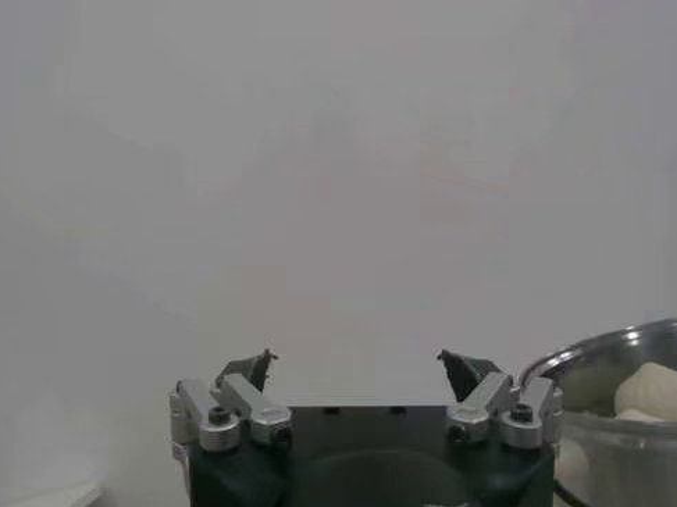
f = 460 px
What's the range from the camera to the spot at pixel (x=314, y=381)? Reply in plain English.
The spot at pixel (x=314, y=381) has a depth from the camera of 68.8 centimetres.

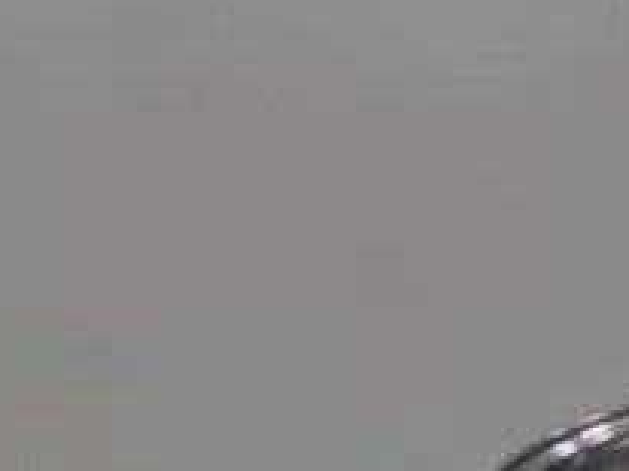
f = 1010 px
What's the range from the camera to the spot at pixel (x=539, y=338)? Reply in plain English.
The spot at pixel (x=539, y=338) has a depth from the camera of 72.6 centimetres.

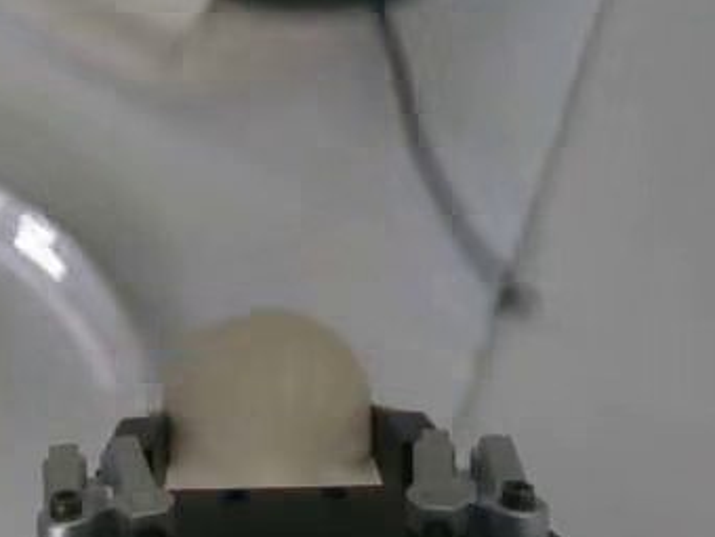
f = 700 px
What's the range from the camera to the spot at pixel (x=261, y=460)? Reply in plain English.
The spot at pixel (x=261, y=460) has a depth from the camera of 21.9 centimetres.

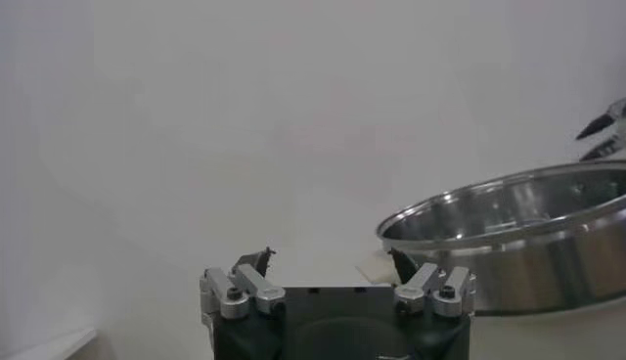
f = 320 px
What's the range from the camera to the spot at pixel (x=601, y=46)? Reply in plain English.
The spot at pixel (x=601, y=46) has a depth from the camera of 78.5 centimetres.

